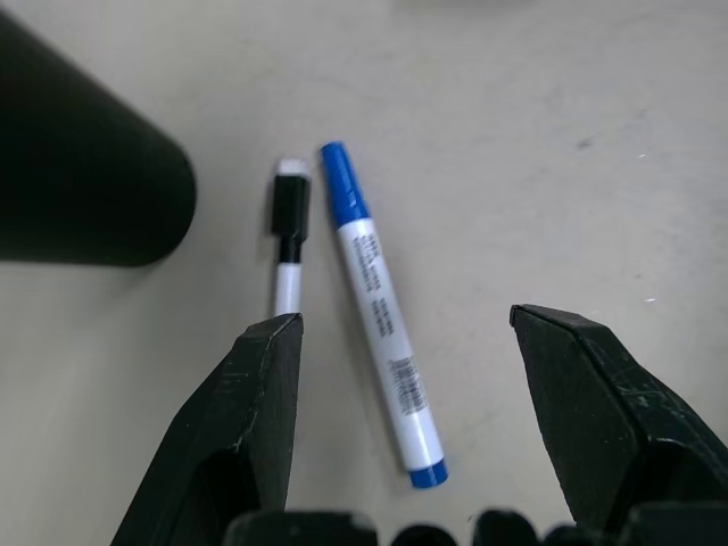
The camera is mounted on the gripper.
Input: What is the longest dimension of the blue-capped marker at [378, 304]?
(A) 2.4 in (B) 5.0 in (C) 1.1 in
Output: B
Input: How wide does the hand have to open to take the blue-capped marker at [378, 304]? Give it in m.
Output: 0.014 m
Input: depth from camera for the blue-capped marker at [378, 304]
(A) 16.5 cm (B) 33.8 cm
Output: A
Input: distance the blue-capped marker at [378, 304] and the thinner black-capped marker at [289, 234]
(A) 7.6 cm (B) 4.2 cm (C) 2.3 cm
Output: B
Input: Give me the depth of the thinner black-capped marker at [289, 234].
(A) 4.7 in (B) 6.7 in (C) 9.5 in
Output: B
